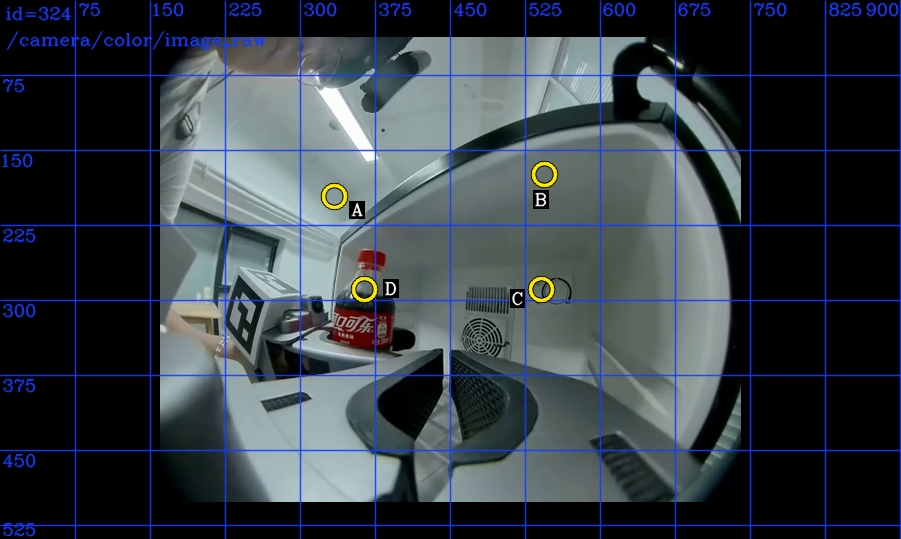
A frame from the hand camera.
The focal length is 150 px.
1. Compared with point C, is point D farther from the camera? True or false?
False.
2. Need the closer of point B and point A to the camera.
point B
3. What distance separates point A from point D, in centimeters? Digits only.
333.1
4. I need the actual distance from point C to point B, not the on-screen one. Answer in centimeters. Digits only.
19.0
